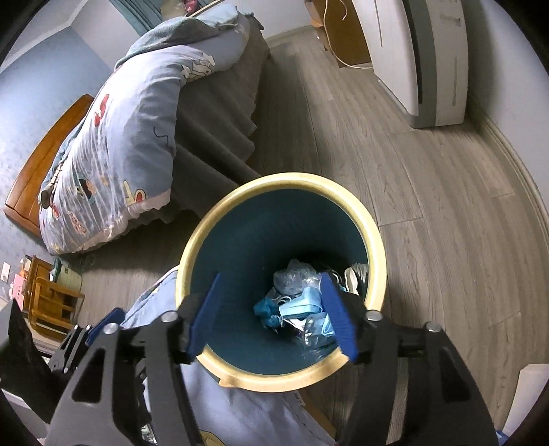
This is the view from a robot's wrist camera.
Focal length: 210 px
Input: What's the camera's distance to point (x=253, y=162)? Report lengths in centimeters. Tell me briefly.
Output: Close to 75.0 centimeters.
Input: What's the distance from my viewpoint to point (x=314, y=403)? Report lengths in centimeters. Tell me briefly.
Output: Its depth is about 31.7 centimeters.
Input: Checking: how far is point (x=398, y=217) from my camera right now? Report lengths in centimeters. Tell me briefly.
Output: Roughly 43.3 centimeters.
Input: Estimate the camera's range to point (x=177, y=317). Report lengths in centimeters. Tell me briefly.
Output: Roughly 7.8 centimeters from the viewpoint.
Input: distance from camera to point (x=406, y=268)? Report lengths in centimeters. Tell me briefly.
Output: It's about 37.6 centimeters away.
